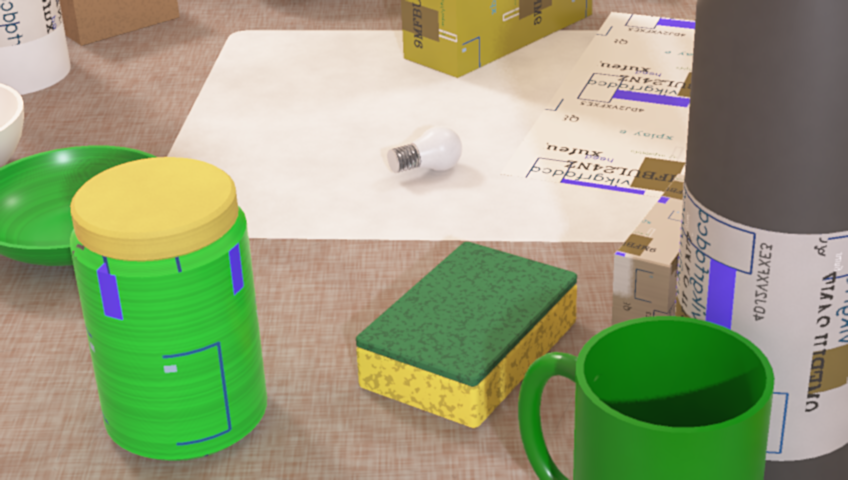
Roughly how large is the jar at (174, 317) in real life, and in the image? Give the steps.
Physical size ≈ 14.7 cm
Endpoints: (144, 159), (201, 457)
Apparent size = √((201 − 144)² + (457 − 159)²) = 303 px
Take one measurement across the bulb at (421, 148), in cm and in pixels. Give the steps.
Physical size ≈ 4.9 cm
Endpoints: (388, 150), (462, 147)
Apparent size = √((462 − 388)² + (150 − 147)²) = 74 px
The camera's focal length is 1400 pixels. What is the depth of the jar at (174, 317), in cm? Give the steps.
Depth = focal length × physical size / apparent size = 1400 × 14.7 / 303 = 67.9 cm
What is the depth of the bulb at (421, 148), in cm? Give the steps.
Depth = focal length × physical size / apparent size = 1400 × 4.9 / 74 = 92.7 cm
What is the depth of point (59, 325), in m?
0.80
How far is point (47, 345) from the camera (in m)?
0.78
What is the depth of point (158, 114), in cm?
103.0
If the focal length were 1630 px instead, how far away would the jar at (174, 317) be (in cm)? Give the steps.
Depth = focal length × physical size / apparent size = 1630 × 14.7 / 303 = 79.1 cm
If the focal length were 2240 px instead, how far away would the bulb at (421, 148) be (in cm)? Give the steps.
Depth = focal length × physical size / apparent size = 2240 × 4.9 / 74 = 148.3 cm
